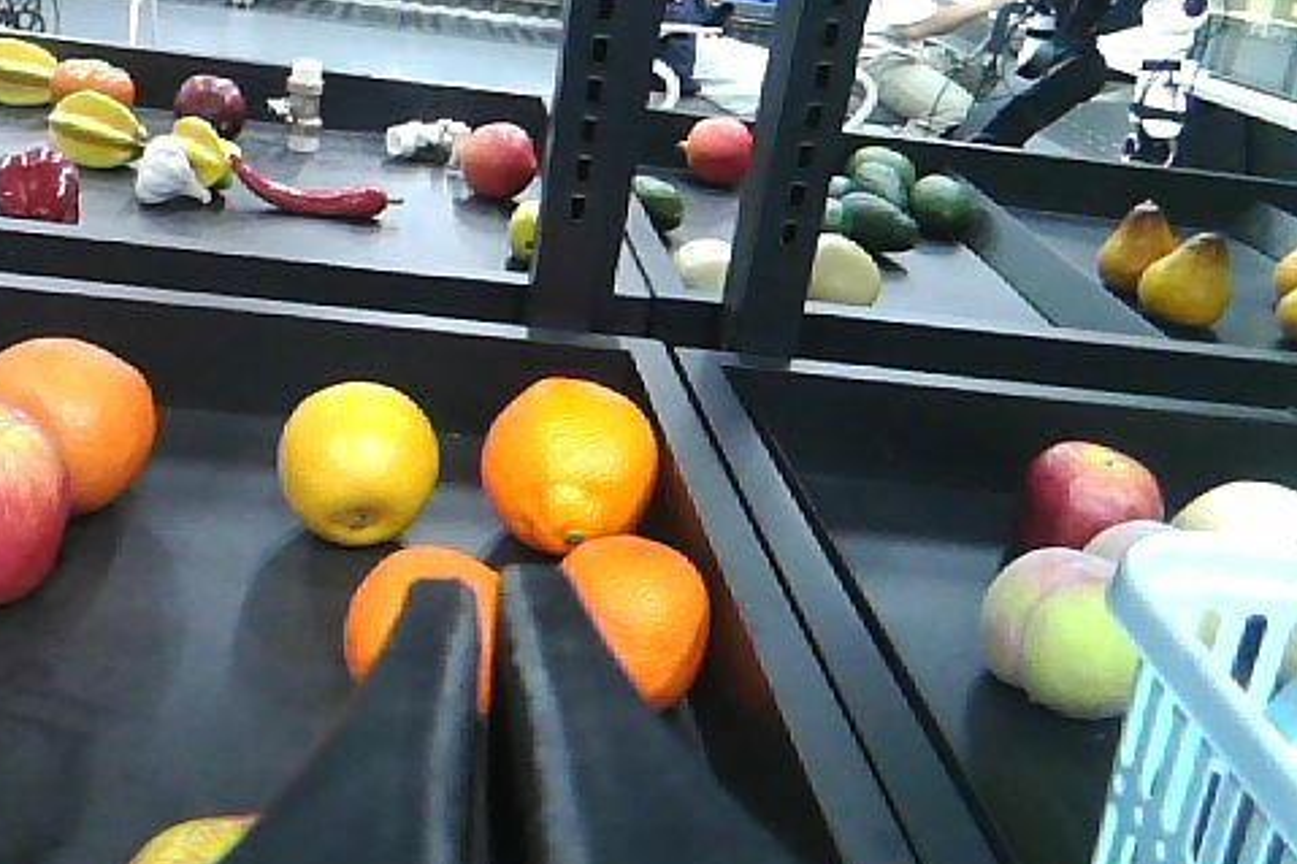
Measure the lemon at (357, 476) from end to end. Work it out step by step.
Actual size ≈ 8.3 cm
Opposite edges: (357, 383), (357, 545)
Size in the image = 545 - 383 = 162 px
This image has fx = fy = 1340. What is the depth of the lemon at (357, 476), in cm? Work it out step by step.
Distance from the camera = focal length * actual size / size in the image = 1340 * 8.3 / 162 = 68.7 cm
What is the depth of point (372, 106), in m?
1.580
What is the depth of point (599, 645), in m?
0.102
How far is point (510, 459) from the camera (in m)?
0.700
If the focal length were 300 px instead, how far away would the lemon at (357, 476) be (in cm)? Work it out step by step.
Distance from the camera = focal length * actual size / size in the image = 300 * 8.3 / 162 = 15.4 cm
